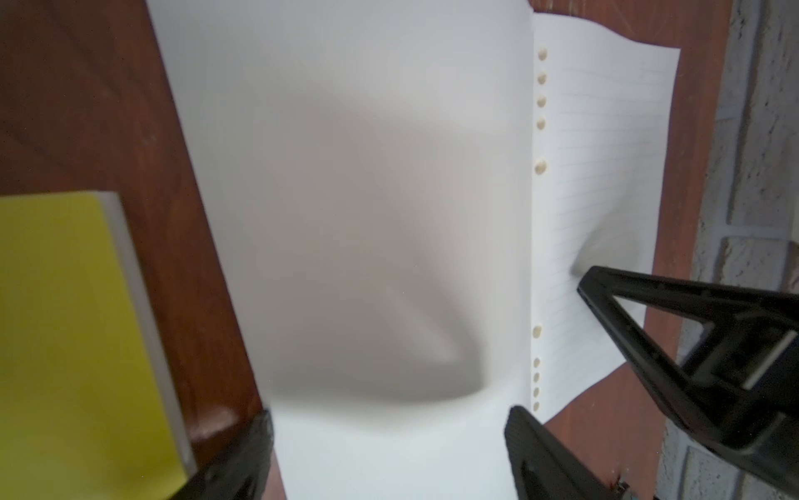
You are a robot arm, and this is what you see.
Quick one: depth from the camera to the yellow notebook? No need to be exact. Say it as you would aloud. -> seventy-five millimetres
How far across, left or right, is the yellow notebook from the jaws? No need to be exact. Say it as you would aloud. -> left by eighty-three millimetres
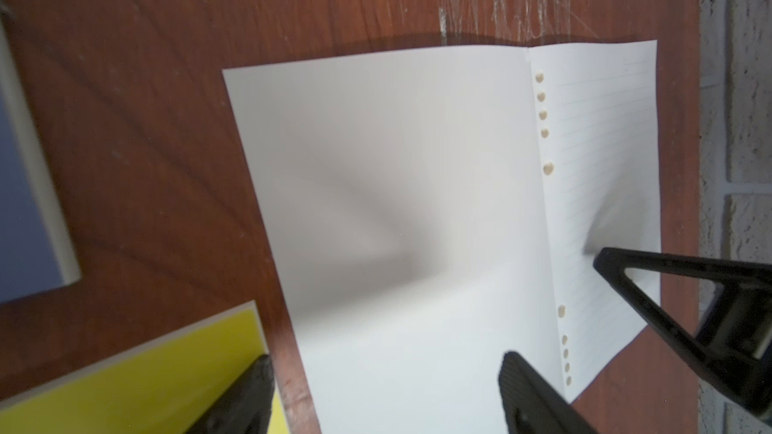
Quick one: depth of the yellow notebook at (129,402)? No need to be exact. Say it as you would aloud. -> eighty-one millimetres
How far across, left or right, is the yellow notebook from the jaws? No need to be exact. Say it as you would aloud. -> left by seventy-three millimetres
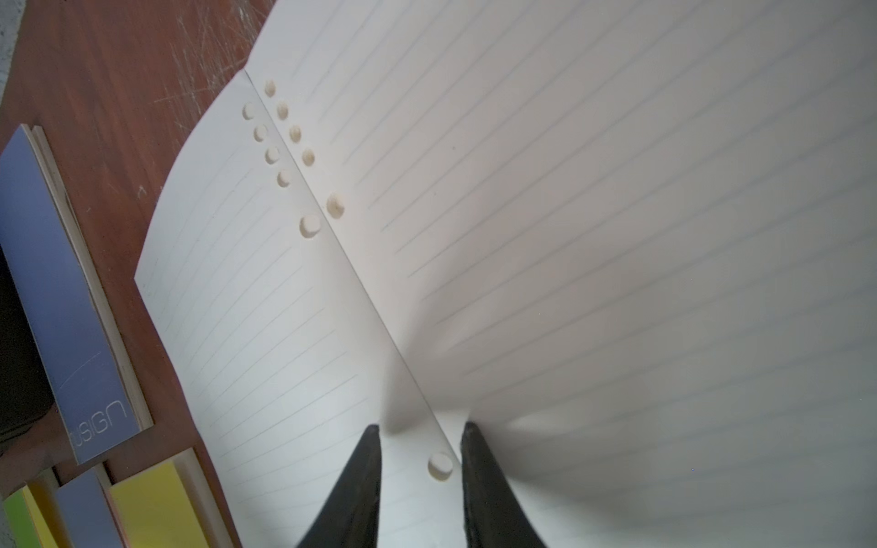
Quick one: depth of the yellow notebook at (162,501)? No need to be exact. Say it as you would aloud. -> one hundred ninety-eight millimetres
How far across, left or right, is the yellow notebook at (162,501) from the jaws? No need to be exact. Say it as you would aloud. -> left by one hundred seventy-two millimetres
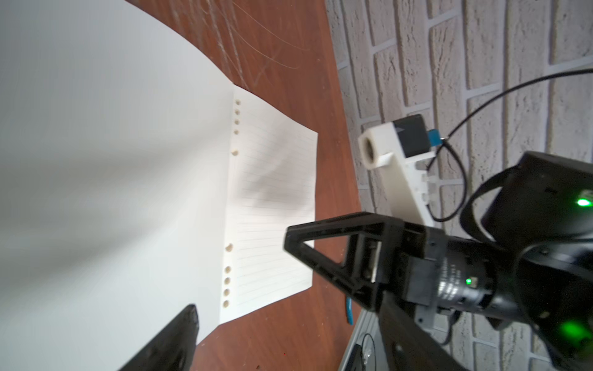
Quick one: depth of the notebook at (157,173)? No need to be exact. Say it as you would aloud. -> one hundred fifty-one millimetres
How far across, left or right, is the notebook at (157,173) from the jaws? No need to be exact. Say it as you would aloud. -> left by ninety-eight millimetres
